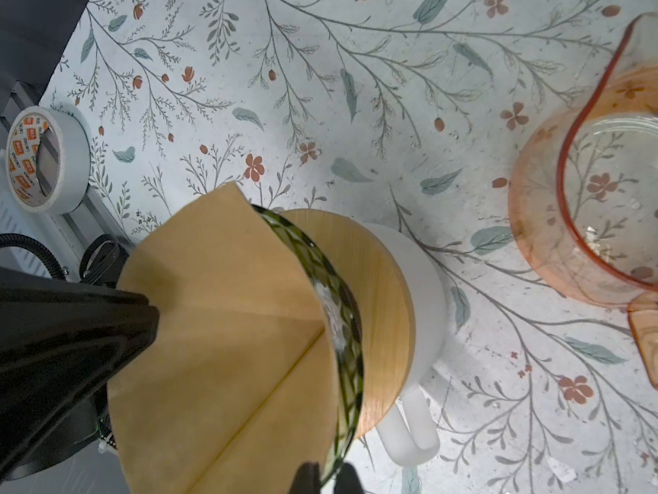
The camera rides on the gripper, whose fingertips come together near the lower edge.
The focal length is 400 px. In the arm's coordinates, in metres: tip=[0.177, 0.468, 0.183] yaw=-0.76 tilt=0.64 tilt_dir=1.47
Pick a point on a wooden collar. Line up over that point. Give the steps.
Wooden collar: pixel (384, 305)
Where the gripper would land: (347, 457)
Offset right in the picture ≈ -0.003 m
Offset up in the picture ≈ 0.034 m
Picture right, in the arm's axes = (cos(yaw), sin(yaw)) = (cos(-0.76), sin(-0.76)) = (0.725, -0.689)
Picture up, in the arm's axes = (-sin(yaw), cos(yaw)) = (0.689, 0.725)
Move = offset right * picture right + offset up * picture up = -0.003 * (0.725, -0.689) + 0.034 * (0.689, 0.725) = (0.021, 0.027) m
Goal = tip + move = (0.177, 0.468) + (0.021, 0.027) = (0.198, 0.495) m
Length of the move = sqrt(0.021^2 + 0.027^2) = 0.034 m
Lined up before the move (within 0.02 m)? 0.034 >= 0.02, so no
